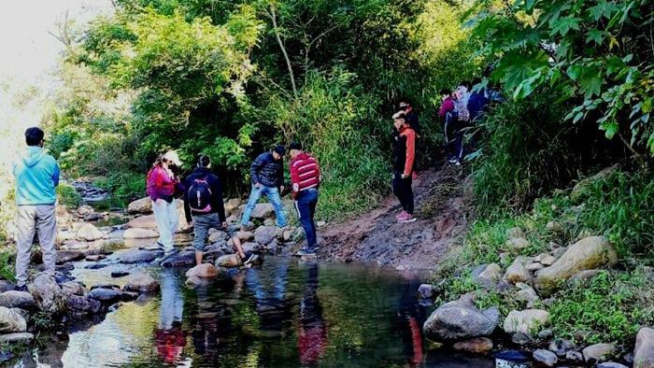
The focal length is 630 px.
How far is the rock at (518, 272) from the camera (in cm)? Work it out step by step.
Edges: (502, 277), (531, 277)
True size: about 29.8 cm
Size in the image = 531 - 502 = 29 px
Depth = focal length * true size / size in the image = 630 * 29.8 / 29 = 647.4 cm
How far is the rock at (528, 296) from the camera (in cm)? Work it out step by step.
Edges: (515, 285), (538, 304)
True size: about 28.2 cm
Size in the image = sqrt((538 - 515)^2 + (304 - 285)^2) = 30 px
Depth = focal length * true size / size in the image = 630 * 28.2 / 30 = 592.2 cm
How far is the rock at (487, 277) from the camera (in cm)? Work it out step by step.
Edges: (476, 284), (499, 265)
True size: about 31.8 cm
Size in the image = sqrt((499 - 476)^2 + (284 - 265)^2) = 30 px
Depth = focal length * true size / size in the image = 630 * 31.8 / 30 = 667.8 cm
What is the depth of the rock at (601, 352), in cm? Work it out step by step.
Edges: (582, 356), (615, 349)
True size: about 27.3 cm
Size in the image = sqrt((615 - 582)^2 + (356 - 349)^2) = 34 px
Depth = focal length * true size / size in the image = 630 * 27.3 / 34 = 505.9 cm
